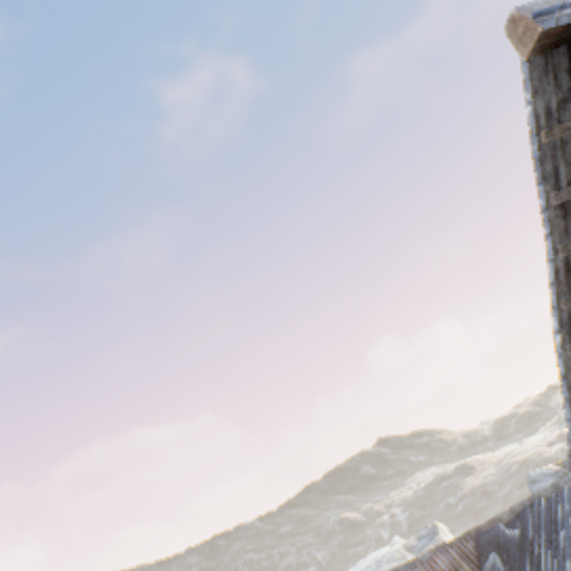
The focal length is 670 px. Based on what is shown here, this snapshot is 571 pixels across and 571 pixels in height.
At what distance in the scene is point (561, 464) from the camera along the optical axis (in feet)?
128

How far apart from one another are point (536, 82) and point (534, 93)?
0.08m

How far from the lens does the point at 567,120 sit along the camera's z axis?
5.64 meters

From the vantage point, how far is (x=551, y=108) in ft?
18.1

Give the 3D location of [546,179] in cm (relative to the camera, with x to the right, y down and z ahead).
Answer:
(212, -94, 575)

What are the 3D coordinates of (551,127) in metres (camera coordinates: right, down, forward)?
(2.12, -1.35, 5.59)

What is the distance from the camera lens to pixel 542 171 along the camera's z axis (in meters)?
5.71

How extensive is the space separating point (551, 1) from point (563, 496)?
14.7 meters

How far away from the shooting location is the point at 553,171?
18.9 feet

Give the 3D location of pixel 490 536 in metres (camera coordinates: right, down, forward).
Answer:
(5.87, 7.13, 22.04)

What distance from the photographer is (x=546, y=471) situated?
39.1m

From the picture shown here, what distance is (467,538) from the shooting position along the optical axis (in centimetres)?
2361

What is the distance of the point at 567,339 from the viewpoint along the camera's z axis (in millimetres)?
6442

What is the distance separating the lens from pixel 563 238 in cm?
604
